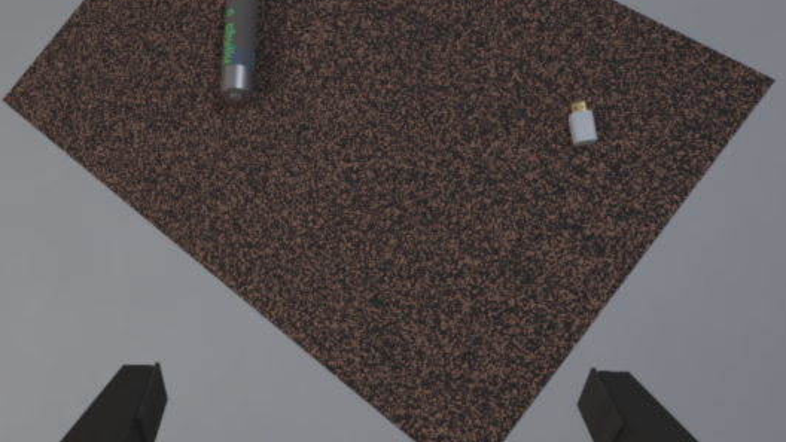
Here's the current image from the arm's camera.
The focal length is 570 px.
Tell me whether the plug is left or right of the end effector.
right
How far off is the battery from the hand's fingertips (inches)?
12 inches
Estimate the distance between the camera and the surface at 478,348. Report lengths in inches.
12 inches
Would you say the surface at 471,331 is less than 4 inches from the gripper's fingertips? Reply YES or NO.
NO
